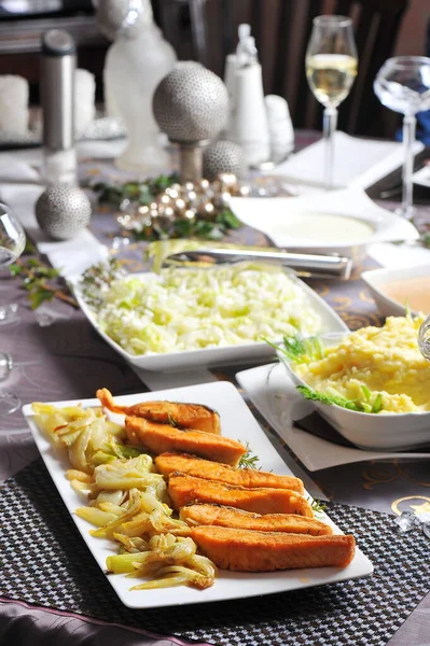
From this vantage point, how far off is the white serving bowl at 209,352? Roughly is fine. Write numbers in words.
one hundred fifty-one centimetres
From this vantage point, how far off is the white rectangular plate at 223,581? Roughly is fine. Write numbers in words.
one hundred nineteen centimetres
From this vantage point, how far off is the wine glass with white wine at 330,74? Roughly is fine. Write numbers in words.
two hundred four centimetres
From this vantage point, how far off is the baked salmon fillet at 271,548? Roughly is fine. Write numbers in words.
one hundred nineteen centimetres
